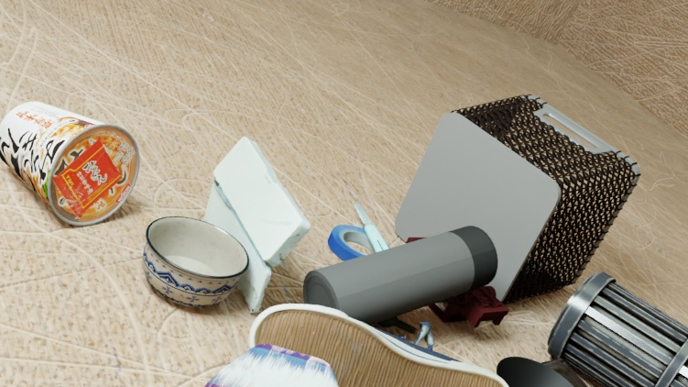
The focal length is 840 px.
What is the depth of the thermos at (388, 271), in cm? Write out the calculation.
Opposite edges: (304, 301), (494, 246)
True span across the line of sight ≈ 24.4 cm
Span in pixels = √((494 − 304)² + (301 − 246)²) = 198 px
Distance from the camera = focal length × true span / span in pixels = 840 × 24.4 / 198 = 103.5 cm
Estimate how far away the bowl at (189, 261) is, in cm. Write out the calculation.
Opposite edges: (143, 261), (247, 261)
True span across the line of sight ≈ 11.7 cm
Span in pixels = 247 − 143 = 104 px
Distance from the camera = focal length × true span / span in pixels = 840 × 11.7 / 104 = 94.5 cm
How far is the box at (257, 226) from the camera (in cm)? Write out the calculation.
Opposite edges: (242, 138), (255, 313)
True span across the line of sight ≈ 20.8 cm
Span in pixels = √((255 − 242)² + (313 − 138)²) = 175 px
Distance from the camera = focal length × true span / span in pixels = 840 × 20.8 / 175 = 99.8 cm
